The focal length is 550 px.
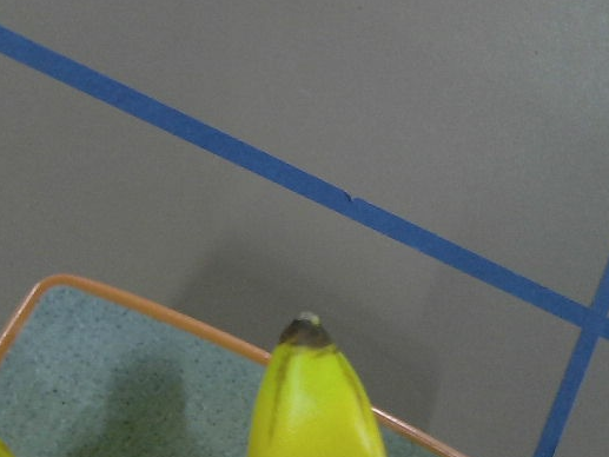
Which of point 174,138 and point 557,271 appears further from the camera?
point 557,271

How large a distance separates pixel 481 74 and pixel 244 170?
12.0 centimetres

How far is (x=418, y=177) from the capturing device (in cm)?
25.3

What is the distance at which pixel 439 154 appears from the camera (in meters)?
0.256

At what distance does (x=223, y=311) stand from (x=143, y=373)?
6.2 cm

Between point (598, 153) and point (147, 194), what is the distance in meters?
0.215

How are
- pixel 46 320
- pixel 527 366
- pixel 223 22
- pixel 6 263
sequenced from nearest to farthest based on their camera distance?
pixel 46 320 → pixel 6 263 → pixel 223 22 → pixel 527 366

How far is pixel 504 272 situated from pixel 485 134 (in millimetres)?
65

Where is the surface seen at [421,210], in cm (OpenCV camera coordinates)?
(5.3, -0.8, 25.3)

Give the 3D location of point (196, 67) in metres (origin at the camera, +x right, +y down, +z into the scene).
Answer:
(-0.046, -0.069, 0.233)

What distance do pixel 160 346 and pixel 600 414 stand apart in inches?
8.64

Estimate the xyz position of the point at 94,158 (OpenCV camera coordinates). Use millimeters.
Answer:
(-87, -29, 223)

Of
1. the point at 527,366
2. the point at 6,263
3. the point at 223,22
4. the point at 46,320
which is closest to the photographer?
the point at 46,320

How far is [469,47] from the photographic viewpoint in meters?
0.260

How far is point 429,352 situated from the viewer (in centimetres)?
25.2

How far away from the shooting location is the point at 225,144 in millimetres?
235

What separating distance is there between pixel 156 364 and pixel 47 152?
0.105 meters

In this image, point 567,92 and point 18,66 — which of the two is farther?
point 567,92

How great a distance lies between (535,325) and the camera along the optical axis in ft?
0.864

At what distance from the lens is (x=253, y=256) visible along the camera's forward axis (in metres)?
0.236

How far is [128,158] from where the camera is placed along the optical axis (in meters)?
0.226

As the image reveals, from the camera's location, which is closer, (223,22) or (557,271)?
(223,22)

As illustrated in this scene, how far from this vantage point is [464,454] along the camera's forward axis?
0.832 feet
